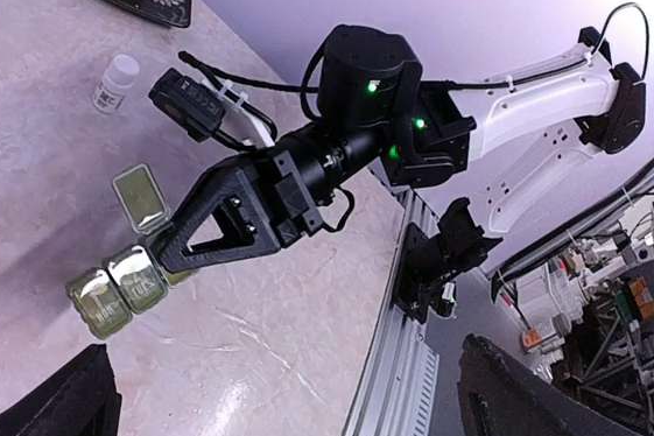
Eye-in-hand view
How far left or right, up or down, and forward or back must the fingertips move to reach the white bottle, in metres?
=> It needs 0.156 m left, 0.002 m up and 0.313 m forward.
